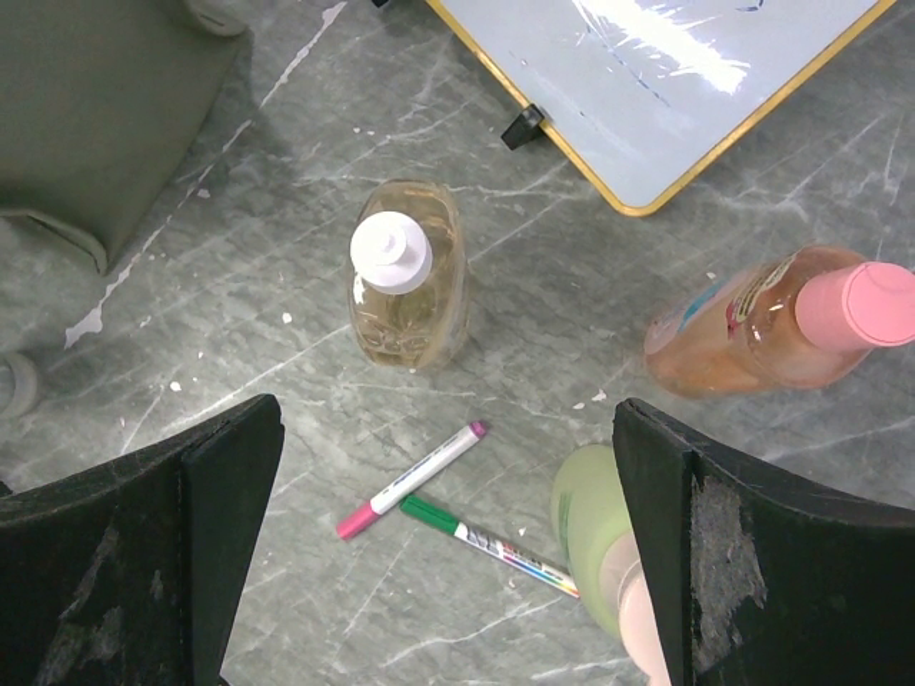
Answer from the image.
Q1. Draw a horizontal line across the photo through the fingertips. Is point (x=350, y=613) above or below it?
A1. Below

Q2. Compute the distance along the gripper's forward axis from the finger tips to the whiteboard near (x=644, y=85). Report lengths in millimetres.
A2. 257

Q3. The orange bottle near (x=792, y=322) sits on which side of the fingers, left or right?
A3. right

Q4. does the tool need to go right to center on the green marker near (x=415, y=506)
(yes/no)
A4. No

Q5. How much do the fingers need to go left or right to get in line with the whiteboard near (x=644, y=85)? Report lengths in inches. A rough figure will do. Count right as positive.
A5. 4

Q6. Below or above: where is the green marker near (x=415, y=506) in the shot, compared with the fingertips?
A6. Below

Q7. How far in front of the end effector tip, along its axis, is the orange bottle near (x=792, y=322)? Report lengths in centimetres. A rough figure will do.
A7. 6

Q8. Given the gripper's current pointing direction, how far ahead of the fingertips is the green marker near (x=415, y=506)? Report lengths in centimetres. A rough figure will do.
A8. 7

